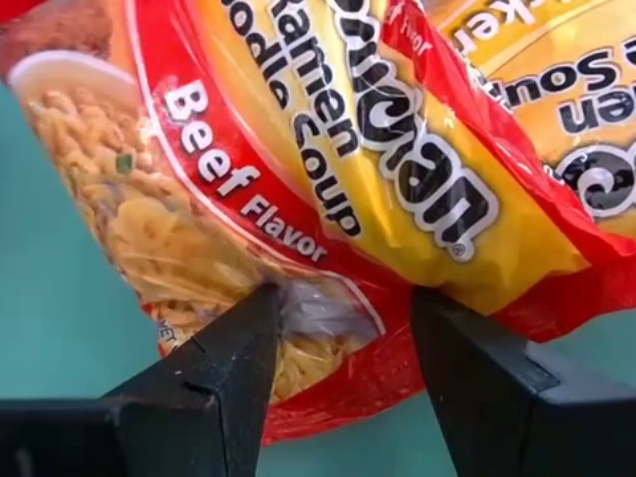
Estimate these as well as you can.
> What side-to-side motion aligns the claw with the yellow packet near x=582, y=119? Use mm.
Right by 48 mm
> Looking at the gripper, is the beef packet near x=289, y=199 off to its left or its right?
Left
